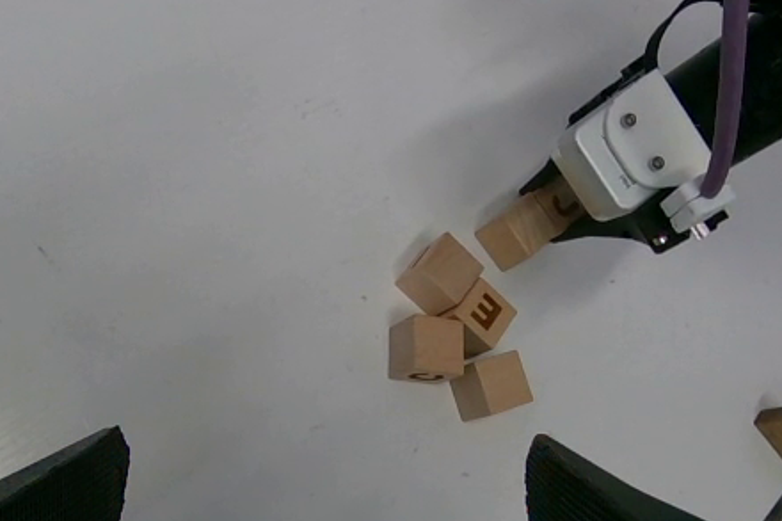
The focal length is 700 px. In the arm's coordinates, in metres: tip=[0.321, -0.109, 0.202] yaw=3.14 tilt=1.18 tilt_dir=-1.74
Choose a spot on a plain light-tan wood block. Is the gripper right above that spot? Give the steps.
Plain light-tan wood block: pixel (491, 386)
Spot straight below the gripper: (183, 501)
Offset right in the picture ≈ 0.152 m
Offset up in the picture ≈ 0.064 m
Picture right, in the arm's axes = (cos(yaw), sin(yaw)) = (cos(3.14), sin(3.14)) = (-1.000, 0.002)
Picture up, in the arm's axes = (-sin(yaw), cos(yaw)) = (-0.002, -1.000)
Move = offset right × picture right + offset up × picture up = 0.152 × (-1.000, 0.002) + 0.064 × (-0.002, -1.000) = (-0.152, -0.064) m
Target = tip + move = (0.321, -0.109) + (-0.152, -0.064) = (0.169, -0.173) m
Length of the move = √((-0.152)² + (-0.064)²) = 0.165 m
Lined up (within 0.02 m)? 0.165 ≥ 0.02, so no
